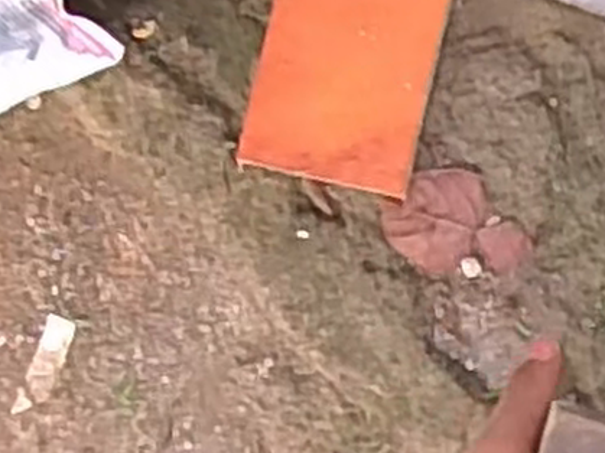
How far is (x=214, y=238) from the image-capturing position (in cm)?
75.6

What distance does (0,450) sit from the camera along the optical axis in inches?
32.05

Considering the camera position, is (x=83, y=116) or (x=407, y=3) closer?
(x=407, y=3)

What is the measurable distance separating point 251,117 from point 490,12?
0.568 feet

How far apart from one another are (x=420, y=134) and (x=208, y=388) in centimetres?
22.8

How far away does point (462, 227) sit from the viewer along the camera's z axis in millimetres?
715

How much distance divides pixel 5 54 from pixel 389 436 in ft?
1.141

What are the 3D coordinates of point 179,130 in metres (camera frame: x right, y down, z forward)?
(-0.083, -0.065, 0.756)

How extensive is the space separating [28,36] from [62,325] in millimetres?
208

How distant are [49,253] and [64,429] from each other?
0.124 meters

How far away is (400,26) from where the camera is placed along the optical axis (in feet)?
2.322

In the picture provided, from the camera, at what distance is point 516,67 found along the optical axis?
71.1 centimetres

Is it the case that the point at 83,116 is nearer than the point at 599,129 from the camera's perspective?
No

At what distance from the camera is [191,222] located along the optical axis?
0.766 m

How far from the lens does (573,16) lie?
0.707m

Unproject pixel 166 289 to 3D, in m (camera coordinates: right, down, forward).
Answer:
(-0.093, 0.043, 0.779)

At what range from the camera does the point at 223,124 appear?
2.469 feet

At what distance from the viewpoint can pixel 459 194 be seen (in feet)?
2.350

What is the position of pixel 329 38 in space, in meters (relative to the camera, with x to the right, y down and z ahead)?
(0.018, -0.123, 0.718)

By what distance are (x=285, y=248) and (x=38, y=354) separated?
8.04 inches
